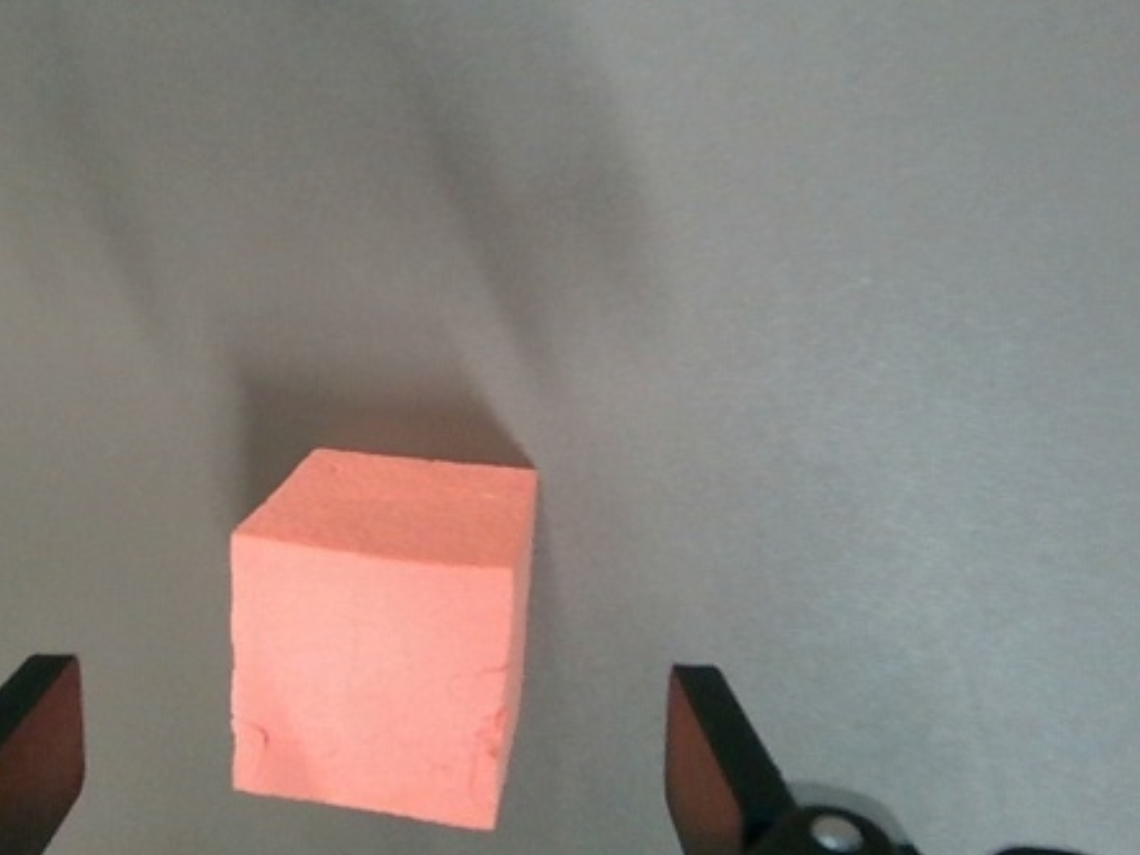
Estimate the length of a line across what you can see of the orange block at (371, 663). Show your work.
Physical size ≈ 8.1 cm
Endpoints: (358, 808), (391, 456)
Size in the image = √((391 - 358)² + (808 - 456)²) = 354 px
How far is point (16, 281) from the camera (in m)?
0.266
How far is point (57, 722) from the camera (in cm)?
14.1
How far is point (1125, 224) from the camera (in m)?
0.216
